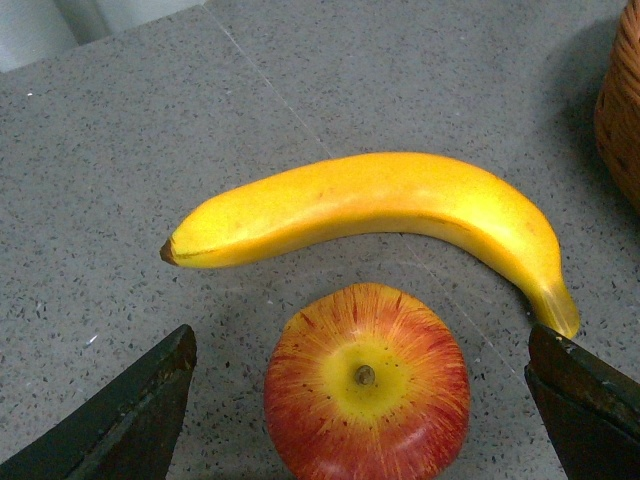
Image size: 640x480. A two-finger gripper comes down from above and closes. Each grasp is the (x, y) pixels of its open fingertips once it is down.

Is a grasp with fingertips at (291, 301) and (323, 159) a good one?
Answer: Yes

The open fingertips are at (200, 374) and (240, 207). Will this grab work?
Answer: No

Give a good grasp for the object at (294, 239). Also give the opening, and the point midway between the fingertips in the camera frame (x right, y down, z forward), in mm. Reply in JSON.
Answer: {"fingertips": [[333, 155], [403, 281]], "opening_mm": 83, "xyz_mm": [24, -17, 209]}

